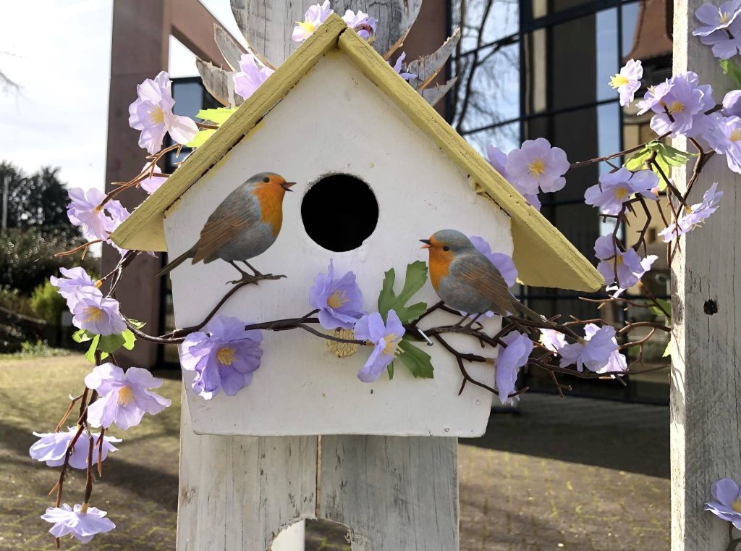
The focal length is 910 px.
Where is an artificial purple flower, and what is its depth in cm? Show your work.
Pixel: (61, 442)
Opposite edges: (28, 450), (117, 448)
Size in pixels = √((117 - 28)² + (450 - 448)²) = 89 px
Actual size ≈ 5.5 cm
Depth = focal length × actual size / size in pixels = 910 × 5.5 / 89 = 56.2 cm
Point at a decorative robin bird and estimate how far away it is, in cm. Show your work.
Pixel: (242, 225)
Opposite edges: (157, 274), (295, 182)
Size in pixels = √((295 - 157)² + (274 - 182)²) = 166 px
Actual size ≈ 9.6 cm
Depth = focal length × actual size / size in pixels = 910 × 9.6 / 166 = 52.6 cm
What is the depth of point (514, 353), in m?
0.533
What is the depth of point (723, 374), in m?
0.653
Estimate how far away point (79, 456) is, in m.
0.564
